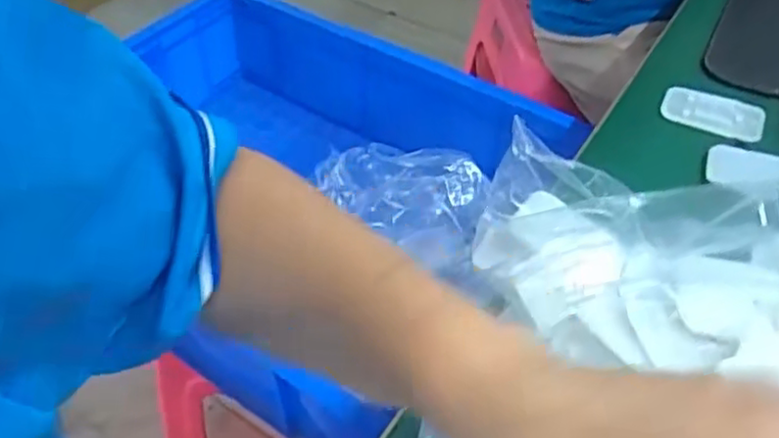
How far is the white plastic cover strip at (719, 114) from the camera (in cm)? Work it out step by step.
Endpoints: (662, 100), (764, 128)
True span ≈ 7.9 cm
Span in pixels = √((764 - 662)² + (128 - 100)²) = 106 px
Focal length ≈ 680 px
Depth = focal length × true span / span in pixels = 680 × 7.9 / 106 = 50.7 cm
